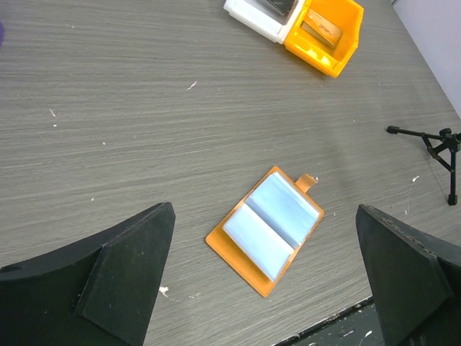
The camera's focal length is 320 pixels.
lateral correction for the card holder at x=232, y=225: left
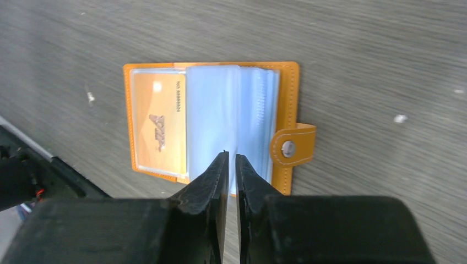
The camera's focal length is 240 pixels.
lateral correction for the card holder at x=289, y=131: right
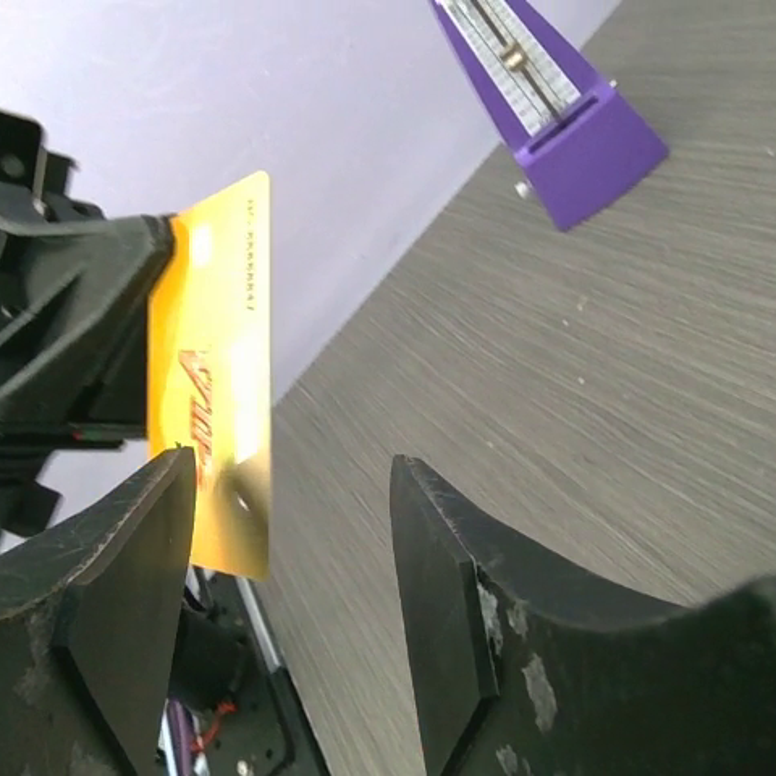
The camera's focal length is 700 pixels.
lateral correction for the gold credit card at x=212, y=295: left
